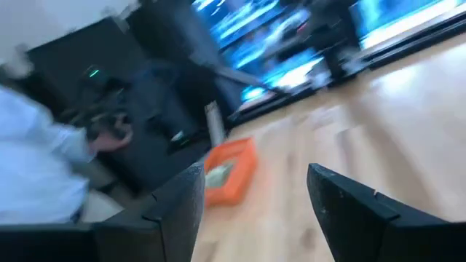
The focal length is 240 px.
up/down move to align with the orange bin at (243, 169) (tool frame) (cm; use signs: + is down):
18.9
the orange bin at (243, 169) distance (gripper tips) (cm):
38.3
